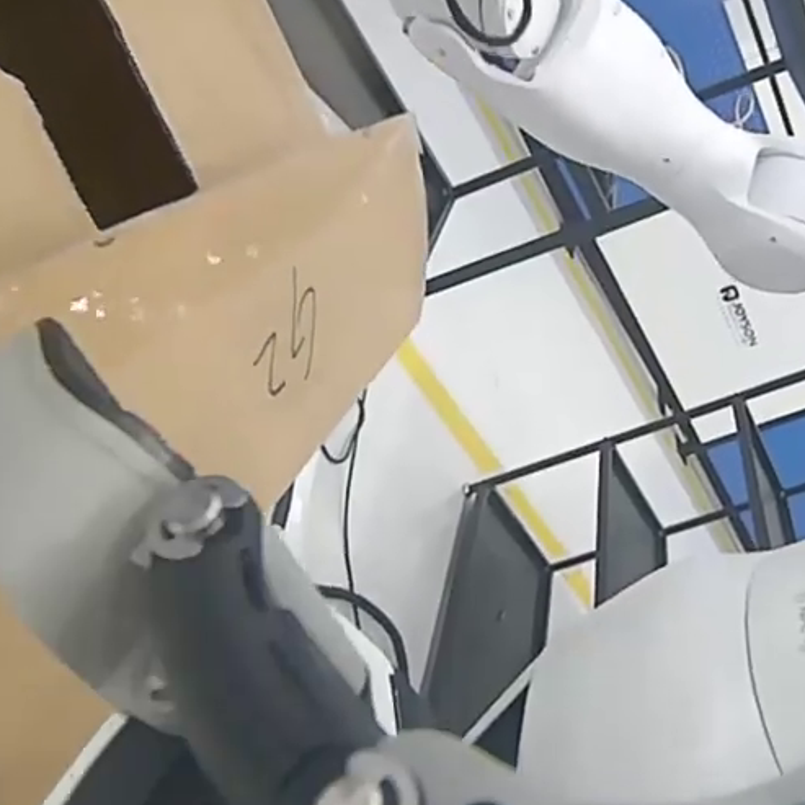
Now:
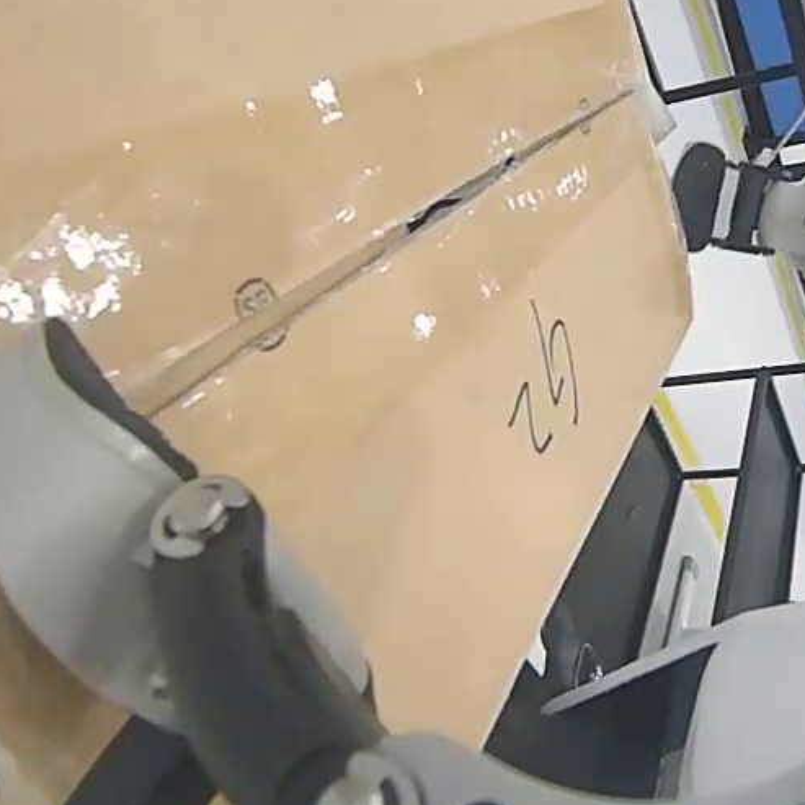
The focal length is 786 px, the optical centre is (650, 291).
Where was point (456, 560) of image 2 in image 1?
hidden
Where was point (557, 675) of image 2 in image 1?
hidden
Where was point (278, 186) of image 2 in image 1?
out of view
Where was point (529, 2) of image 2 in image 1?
[175, 32]
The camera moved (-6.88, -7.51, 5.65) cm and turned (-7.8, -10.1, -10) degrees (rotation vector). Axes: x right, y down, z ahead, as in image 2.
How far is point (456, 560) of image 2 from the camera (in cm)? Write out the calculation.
Same point in image 1: hidden, so can't triangulate
Depth ≈ 18.6 cm
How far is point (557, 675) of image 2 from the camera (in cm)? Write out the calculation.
Same point in image 1: hidden, so can't triangulate
Depth ≈ 95.1 cm
